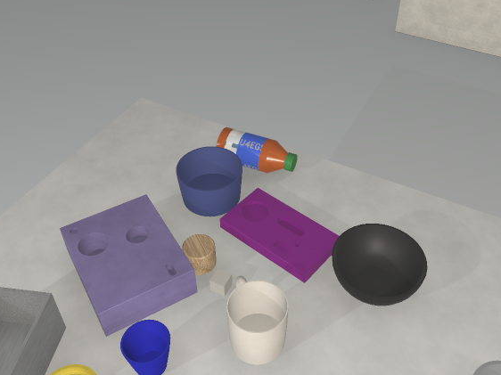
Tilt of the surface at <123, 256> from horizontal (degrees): 0°
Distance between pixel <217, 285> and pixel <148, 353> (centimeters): 12 centimeters
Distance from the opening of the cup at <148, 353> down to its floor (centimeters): 5 centimeters
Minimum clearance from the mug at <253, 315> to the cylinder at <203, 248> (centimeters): 6 centimeters
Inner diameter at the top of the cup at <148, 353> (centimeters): 5 centimeters
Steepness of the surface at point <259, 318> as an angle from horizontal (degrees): 2°
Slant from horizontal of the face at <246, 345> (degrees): 89°
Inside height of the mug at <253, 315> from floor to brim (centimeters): 7 centimeters
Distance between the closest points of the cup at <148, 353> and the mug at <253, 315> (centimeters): 7 centimeters
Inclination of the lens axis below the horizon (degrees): 44°
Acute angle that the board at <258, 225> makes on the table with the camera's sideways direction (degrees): 41°
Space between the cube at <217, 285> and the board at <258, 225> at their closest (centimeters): 7 centimeters
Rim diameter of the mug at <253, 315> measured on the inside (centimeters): 7 centimeters
